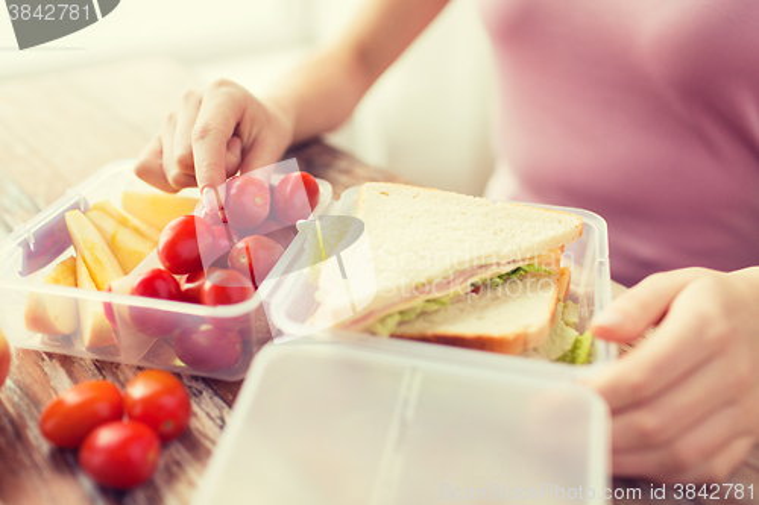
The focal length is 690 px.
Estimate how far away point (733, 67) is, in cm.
37.7
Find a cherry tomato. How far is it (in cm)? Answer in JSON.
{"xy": [81, 413], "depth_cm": 26.1}
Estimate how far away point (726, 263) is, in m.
0.43
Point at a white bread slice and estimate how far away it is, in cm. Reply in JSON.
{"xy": [440, 243], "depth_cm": 33.0}
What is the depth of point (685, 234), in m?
0.43
